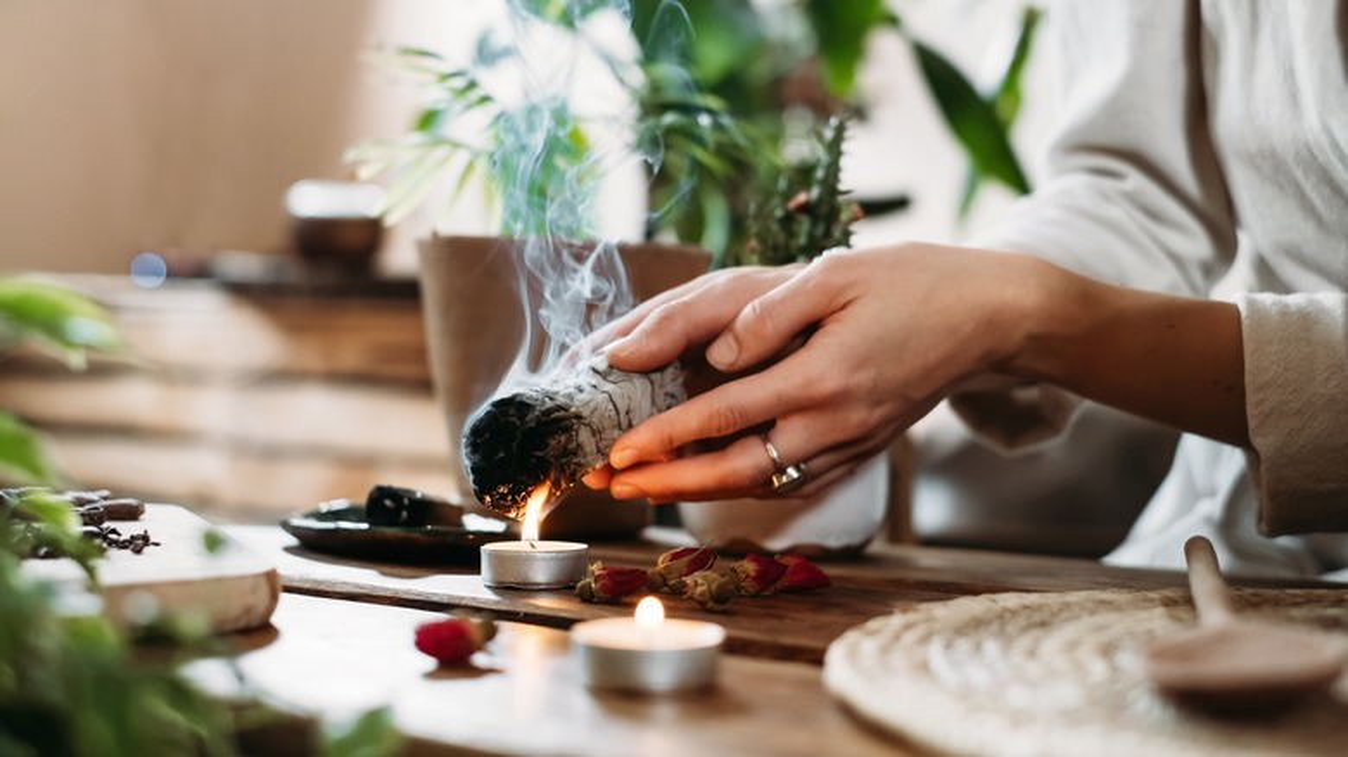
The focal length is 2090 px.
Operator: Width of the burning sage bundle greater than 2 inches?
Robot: no
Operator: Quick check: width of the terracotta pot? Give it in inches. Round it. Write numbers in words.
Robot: five inches
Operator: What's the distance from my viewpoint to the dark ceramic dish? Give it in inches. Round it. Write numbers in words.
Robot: thirty inches
